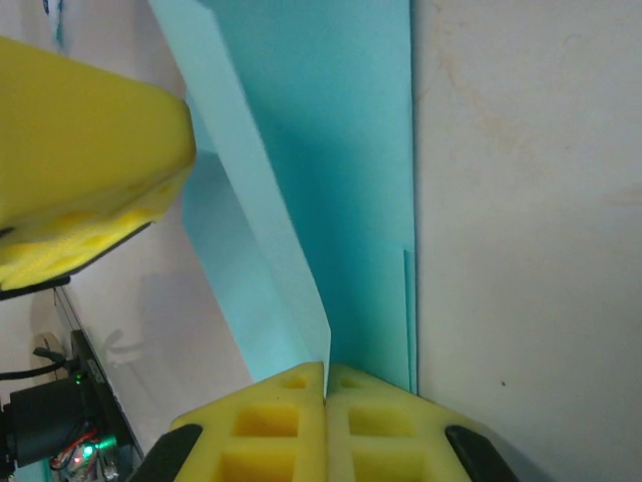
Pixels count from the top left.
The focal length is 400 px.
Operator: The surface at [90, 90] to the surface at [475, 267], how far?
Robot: 3.0 inches.
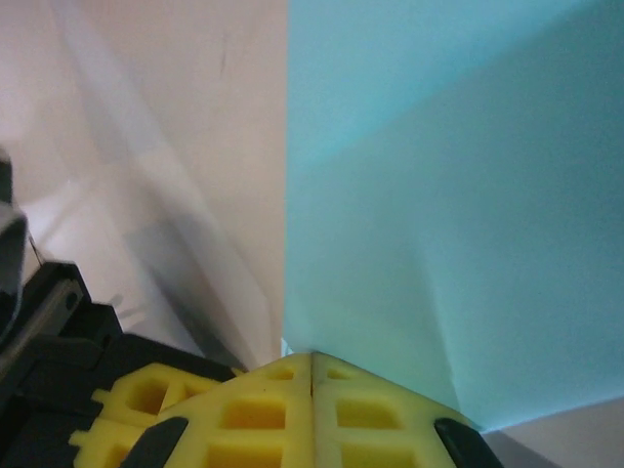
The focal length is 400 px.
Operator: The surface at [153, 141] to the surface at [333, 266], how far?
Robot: 3.0 inches.
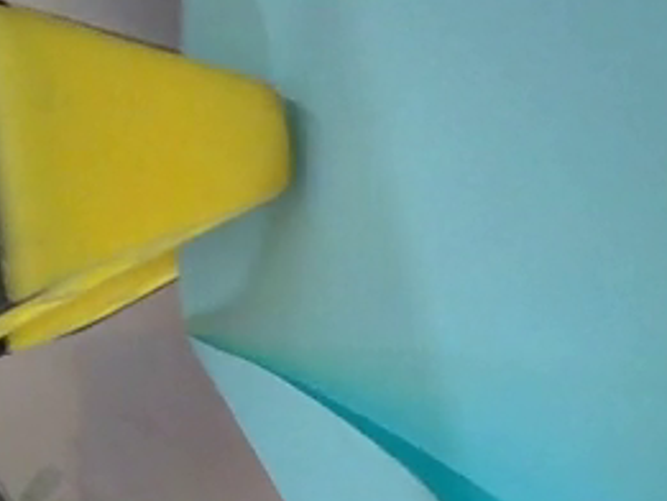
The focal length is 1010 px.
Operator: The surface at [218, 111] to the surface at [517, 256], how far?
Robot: 1.8 inches.
